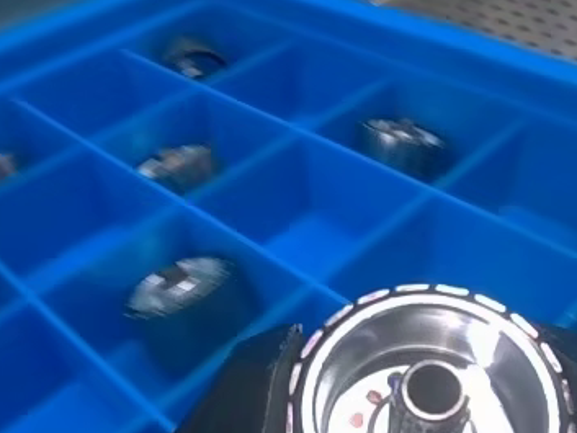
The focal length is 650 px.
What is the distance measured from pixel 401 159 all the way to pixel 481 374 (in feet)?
0.524

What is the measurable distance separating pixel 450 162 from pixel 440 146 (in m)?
0.011

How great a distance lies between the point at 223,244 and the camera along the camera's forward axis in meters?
0.201

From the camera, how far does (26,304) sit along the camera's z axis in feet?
0.594

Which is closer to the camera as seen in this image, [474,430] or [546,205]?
[474,430]

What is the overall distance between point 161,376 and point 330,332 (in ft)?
0.398

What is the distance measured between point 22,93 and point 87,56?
0.102 ft

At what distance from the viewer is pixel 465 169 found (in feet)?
0.705

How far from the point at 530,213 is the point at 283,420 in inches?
7.09

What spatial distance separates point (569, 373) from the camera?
81mm

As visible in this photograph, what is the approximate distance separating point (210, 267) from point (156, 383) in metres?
0.039

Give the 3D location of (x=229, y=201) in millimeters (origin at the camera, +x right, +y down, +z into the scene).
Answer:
(-20, -5, 221)

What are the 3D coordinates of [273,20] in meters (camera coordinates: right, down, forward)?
(-0.006, -0.087, 0.300)

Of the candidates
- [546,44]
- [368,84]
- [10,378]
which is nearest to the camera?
[10,378]

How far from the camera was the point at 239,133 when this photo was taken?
25.8cm

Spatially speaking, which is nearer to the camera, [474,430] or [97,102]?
[474,430]

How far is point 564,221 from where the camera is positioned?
225mm

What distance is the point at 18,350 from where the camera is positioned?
18.2cm

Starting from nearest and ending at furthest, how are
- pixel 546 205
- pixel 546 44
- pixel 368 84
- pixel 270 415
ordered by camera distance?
pixel 270 415 < pixel 546 205 < pixel 368 84 < pixel 546 44

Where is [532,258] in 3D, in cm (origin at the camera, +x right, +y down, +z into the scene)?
(7.0, 1.2, 18.3)

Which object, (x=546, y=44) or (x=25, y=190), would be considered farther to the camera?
(x=546, y=44)

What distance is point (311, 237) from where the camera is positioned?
236 mm

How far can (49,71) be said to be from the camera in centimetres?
27.1
